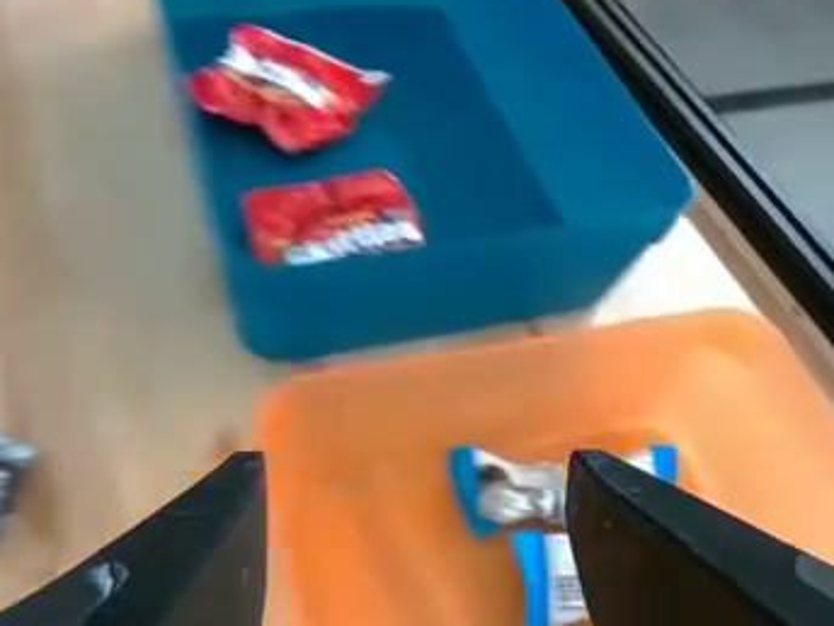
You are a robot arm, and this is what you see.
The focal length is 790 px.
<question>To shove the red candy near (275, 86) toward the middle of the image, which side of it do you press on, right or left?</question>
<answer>Left.</answer>
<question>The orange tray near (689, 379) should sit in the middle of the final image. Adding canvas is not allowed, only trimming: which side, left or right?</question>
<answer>Left.</answer>
